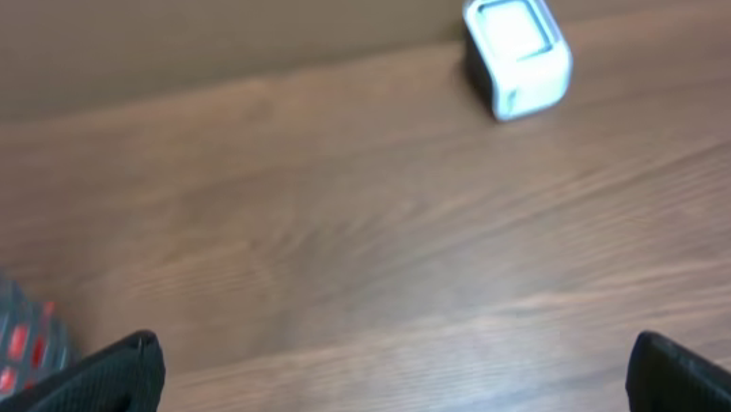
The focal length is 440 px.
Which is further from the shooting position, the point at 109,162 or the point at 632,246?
the point at 109,162

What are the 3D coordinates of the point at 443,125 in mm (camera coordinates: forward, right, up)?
(517, 93, 95)

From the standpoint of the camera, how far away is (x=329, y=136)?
1.724 ft

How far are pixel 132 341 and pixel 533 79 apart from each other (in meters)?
0.48

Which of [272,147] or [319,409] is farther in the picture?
[272,147]

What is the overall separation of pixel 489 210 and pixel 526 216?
0.04 metres

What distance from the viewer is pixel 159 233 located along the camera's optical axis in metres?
0.47

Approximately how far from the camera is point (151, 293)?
0.44 meters

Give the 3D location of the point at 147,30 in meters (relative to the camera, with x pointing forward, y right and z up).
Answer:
(0.553, -0.269, 0.217)

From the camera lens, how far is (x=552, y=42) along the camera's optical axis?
0.48m

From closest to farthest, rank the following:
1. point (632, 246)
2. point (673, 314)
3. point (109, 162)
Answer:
point (673, 314)
point (632, 246)
point (109, 162)

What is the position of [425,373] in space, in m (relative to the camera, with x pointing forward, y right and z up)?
(0.366, 0.051, -0.139)

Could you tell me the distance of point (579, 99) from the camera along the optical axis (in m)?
0.52

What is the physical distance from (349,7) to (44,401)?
566 mm

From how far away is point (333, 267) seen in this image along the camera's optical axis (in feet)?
1.41

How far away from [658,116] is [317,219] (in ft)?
1.34

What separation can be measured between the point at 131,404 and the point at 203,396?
32.6cm

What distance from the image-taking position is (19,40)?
54.7 centimetres

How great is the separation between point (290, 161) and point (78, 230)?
0.24 meters

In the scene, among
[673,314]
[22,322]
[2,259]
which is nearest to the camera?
[22,322]

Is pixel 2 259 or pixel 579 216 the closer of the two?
pixel 579 216

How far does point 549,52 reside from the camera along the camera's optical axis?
0.47 m

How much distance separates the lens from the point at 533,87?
482mm
